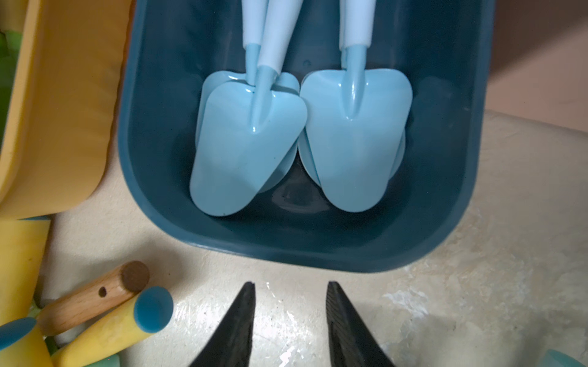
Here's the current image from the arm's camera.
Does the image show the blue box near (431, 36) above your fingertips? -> Yes
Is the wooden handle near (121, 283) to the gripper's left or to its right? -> Left
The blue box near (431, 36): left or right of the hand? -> Right
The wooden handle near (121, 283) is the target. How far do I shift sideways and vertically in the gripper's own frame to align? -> Left 107 millimetres, down 24 millimetres
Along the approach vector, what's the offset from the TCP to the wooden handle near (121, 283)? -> 26 millimetres
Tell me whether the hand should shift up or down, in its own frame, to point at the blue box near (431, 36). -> Up
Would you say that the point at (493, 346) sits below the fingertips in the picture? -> Yes
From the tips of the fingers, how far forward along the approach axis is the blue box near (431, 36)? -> 87 millimetres
